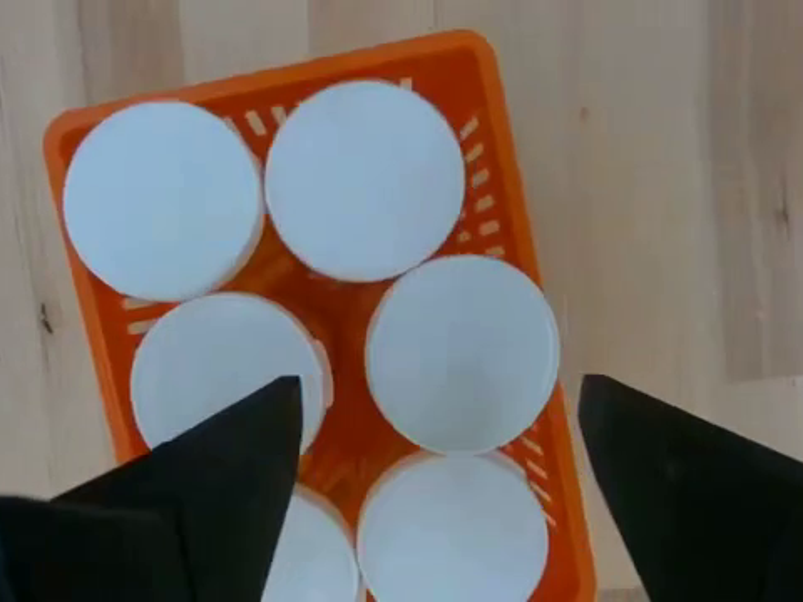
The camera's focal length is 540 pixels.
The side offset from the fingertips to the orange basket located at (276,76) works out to 40 millimetres to the left.
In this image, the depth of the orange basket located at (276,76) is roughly 132 millimetres.
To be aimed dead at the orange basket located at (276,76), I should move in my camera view up.
